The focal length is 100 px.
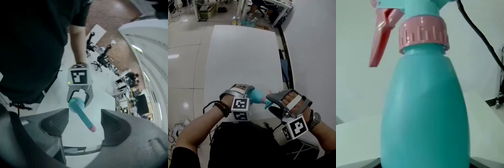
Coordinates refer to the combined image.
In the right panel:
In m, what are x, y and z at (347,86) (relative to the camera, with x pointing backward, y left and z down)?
(-1.082, 0.835, -0.011)

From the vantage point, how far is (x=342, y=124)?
429 mm

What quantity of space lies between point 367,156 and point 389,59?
88.1 cm

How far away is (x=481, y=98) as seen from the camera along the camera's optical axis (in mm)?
320

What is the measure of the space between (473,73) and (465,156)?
114.1 cm

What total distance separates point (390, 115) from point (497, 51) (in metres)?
1.244

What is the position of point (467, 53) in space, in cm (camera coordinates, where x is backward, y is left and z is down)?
(-96.1, -44.7, -31.2)

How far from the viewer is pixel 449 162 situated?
0.139ft

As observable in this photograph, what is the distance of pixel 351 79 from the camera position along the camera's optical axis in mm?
1051

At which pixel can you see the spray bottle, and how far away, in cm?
(426, 135), 4.4 cm

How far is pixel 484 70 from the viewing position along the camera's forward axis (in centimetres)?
102.3

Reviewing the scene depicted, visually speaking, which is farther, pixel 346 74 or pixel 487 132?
pixel 346 74

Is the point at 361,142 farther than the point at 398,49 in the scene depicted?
No

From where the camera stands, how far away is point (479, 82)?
108.3 cm

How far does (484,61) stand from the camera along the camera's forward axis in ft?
3.235

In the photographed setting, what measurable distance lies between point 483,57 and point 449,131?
3.808 feet

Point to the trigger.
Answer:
[380,38]

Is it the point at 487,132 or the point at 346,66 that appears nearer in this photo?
the point at 487,132

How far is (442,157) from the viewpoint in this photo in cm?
4.2
